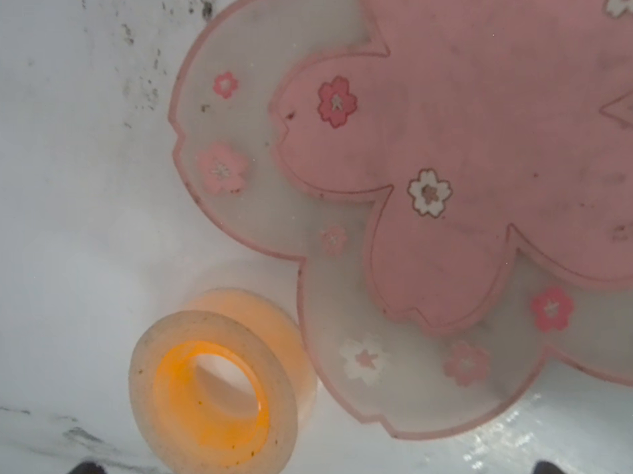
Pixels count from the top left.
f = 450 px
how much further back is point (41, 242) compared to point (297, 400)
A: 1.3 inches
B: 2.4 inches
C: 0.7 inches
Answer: A
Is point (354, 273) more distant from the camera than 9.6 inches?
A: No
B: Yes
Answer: A
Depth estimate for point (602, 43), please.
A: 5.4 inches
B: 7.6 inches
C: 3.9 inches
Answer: C
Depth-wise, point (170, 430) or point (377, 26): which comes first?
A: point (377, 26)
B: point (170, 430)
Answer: A
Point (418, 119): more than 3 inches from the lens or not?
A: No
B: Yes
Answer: B
